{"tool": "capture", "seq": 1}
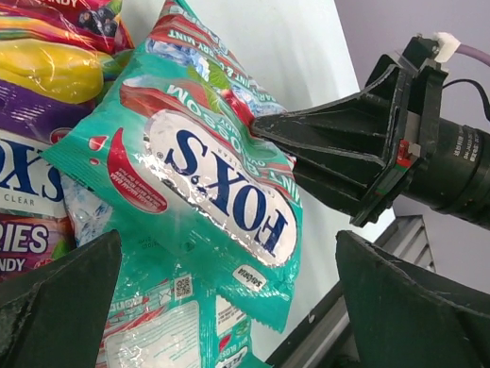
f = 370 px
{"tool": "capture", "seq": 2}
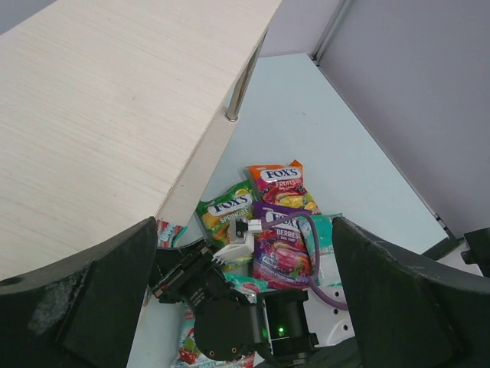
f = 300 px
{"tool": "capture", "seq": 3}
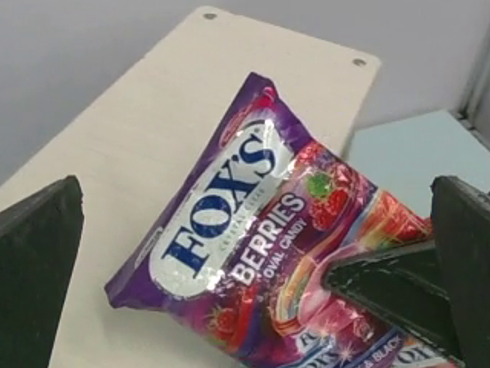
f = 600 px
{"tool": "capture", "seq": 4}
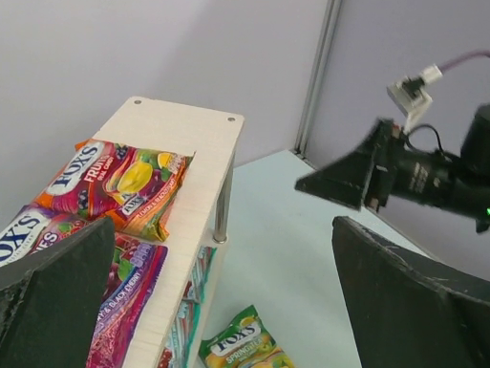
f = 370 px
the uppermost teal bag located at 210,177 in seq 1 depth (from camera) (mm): 166
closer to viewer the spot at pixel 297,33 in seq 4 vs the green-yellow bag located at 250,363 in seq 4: green-yellow bag located at 250,363 in seq 4
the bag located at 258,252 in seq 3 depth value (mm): 302
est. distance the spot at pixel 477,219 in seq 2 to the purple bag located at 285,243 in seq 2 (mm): 558
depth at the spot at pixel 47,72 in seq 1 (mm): 167
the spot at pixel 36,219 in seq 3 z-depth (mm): 121
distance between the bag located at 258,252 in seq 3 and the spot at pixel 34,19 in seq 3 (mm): 483
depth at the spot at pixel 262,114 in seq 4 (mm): 1027
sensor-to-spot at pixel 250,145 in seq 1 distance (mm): 211
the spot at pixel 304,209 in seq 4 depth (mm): 975
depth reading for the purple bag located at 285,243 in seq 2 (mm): 575
